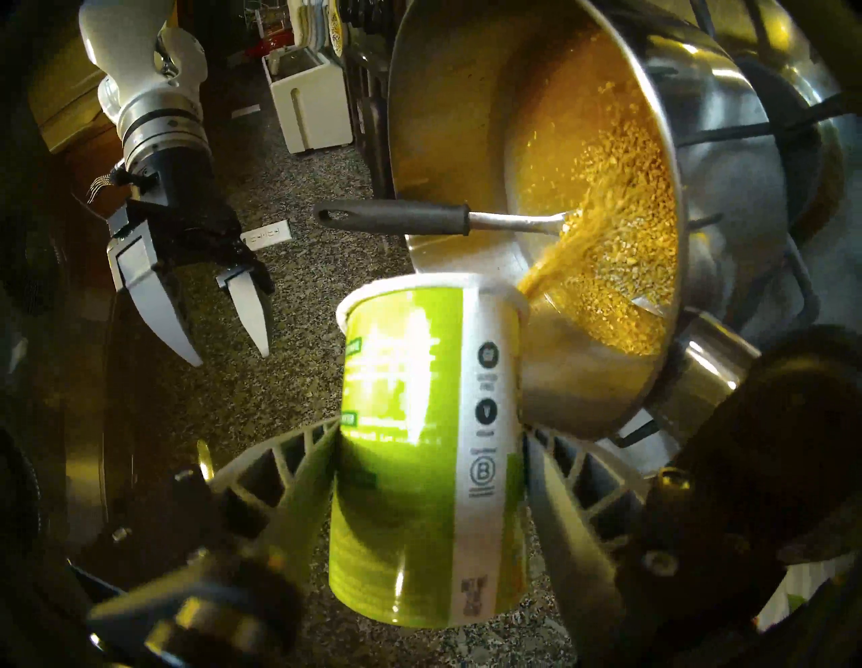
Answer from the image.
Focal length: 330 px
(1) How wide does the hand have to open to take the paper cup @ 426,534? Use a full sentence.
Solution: Edge to edge, the paper cup @ 426,534 spans 55 mm.
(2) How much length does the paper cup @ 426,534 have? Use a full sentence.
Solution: Measured along its longest side, the paper cup @ 426,534 is about 97 mm.
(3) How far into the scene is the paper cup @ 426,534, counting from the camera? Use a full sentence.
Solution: The estimated depth of the paper cup @ 426,534 from the camera is 81 mm.
